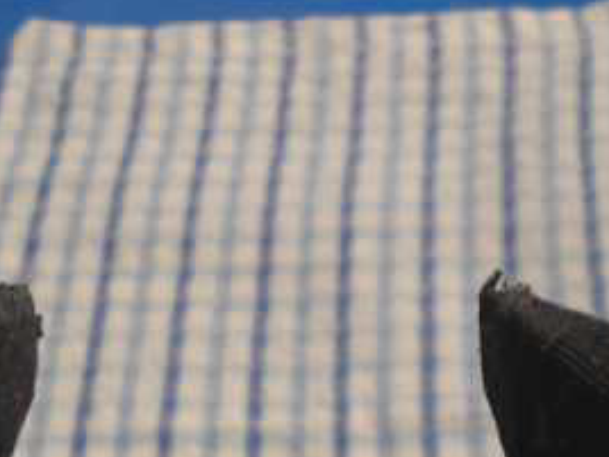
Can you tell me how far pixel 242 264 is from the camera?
0.488 metres

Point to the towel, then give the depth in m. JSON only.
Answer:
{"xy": [337, 364], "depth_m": 0.458}

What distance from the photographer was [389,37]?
558 millimetres

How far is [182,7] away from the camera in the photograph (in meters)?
0.578

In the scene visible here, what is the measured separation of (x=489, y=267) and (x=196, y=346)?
100 mm

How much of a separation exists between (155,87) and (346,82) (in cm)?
7.2

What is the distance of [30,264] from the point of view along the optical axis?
0.494 meters

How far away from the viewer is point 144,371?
46.1cm

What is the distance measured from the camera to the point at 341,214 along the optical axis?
0.500 metres

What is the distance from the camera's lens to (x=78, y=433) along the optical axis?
448mm

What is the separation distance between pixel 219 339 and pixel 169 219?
5.7 centimetres

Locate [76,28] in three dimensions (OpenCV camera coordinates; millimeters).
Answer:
(-91, -79, 573)

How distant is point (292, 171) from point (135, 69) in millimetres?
84

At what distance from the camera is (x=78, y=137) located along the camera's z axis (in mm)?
533

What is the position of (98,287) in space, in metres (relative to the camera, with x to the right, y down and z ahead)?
(-0.069, 0.020, 0.485)
